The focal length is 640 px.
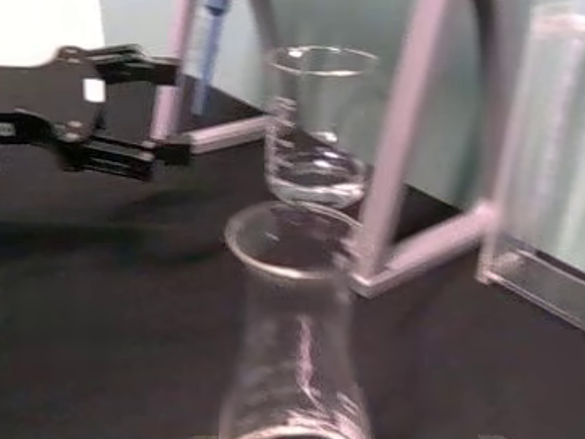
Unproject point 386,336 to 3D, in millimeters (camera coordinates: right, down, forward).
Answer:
(58, 72, 386)

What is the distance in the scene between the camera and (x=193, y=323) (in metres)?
0.393

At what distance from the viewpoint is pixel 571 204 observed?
452mm

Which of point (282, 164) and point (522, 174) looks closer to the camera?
point (522, 174)

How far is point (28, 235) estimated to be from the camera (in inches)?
18.96

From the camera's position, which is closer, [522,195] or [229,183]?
[522,195]

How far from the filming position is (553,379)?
35.4 centimetres

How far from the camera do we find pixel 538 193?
419 mm

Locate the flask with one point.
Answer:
[290, 400]

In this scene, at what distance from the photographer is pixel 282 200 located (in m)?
0.542

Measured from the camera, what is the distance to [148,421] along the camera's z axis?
0.321m

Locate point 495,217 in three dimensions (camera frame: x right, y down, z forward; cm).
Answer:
(13.6, -0.1, 42.4)

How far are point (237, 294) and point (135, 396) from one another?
0.108 m

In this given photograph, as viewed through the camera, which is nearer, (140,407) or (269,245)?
(269,245)

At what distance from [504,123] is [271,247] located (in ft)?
0.998

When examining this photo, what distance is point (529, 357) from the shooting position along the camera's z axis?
371 mm

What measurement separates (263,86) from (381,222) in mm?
376

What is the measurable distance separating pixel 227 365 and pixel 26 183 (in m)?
0.297
